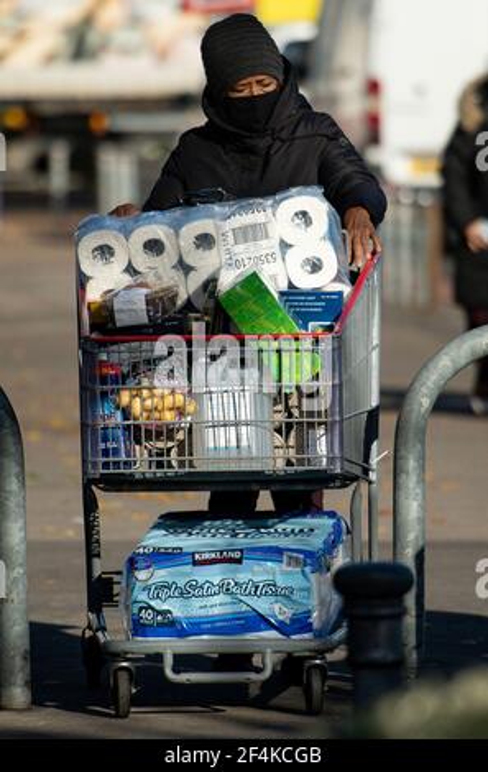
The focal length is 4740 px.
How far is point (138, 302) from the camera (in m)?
12.93
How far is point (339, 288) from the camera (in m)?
12.90
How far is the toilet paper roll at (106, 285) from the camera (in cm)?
1301.9
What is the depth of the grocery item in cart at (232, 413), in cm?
1270.5
